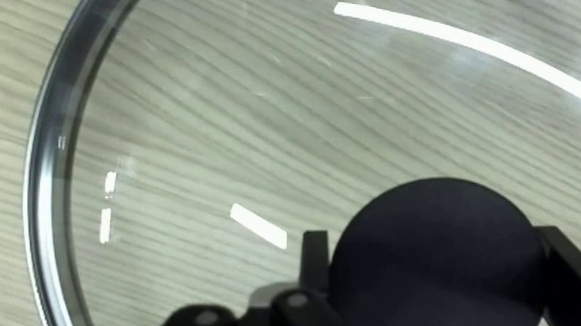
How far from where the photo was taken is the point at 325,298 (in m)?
0.120

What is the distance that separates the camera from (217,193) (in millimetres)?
259

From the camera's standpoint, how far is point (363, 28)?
251 mm

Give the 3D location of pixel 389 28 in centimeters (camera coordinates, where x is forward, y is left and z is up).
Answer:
(25.0, -4.3, 5.8)

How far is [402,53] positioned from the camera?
25.1 cm

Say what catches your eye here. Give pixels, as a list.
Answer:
- glass lid (423,118)

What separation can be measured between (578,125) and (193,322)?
0.683ft

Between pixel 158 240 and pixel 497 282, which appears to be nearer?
pixel 497 282

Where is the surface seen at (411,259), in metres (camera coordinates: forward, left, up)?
(0.146, -0.031, -0.025)

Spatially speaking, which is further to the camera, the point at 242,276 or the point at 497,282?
the point at 242,276

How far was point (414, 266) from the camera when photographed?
0.145m

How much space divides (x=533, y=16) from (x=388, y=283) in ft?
0.528

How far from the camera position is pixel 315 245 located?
0.498 ft

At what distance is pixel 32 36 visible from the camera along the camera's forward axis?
0.255 m

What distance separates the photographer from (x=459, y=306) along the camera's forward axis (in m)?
0.143

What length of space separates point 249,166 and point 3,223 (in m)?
0.112

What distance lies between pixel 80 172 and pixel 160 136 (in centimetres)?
3.9
